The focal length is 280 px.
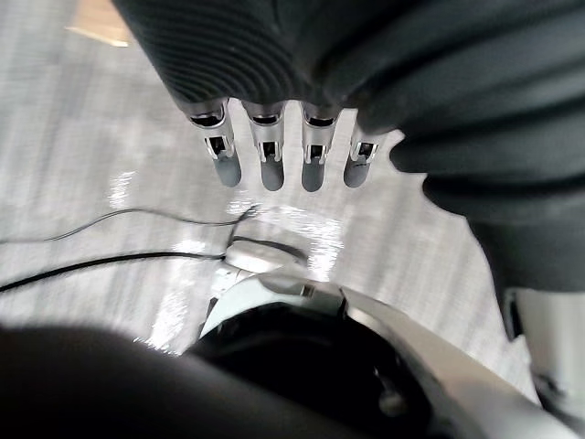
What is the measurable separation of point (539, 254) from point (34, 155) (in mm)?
971

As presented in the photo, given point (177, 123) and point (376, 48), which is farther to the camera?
point (177, 123)

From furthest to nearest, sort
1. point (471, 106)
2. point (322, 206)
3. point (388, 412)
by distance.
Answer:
point (322, 206) → point (388, 412) → point (471, 106)

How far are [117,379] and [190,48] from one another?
0.222 feet

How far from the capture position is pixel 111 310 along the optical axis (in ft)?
2.312

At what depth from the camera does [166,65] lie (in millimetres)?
71

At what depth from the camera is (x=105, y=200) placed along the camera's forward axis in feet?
2.252

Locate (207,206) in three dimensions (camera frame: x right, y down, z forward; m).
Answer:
(-0.231, -0.055, 0.674)

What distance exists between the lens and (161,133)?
66.6cm

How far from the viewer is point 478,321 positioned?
71.7 centimetres

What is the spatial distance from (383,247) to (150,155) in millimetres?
614

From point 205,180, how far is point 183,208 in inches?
3.47

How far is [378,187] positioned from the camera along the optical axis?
0.650 metres

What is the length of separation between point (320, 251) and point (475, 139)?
0.627 m

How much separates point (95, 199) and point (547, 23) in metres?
0.853

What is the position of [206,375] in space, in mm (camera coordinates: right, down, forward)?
(-14, 22, 41)

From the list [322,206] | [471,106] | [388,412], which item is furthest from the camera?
[322,206]

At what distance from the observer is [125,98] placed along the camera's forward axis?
2.179 feet

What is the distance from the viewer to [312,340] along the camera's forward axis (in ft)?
0.366

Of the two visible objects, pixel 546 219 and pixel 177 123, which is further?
pixel 177 123

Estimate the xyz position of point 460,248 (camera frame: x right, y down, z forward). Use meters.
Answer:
(0.398, 0.049, 0.683)

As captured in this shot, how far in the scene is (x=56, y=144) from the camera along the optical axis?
2.228 feet
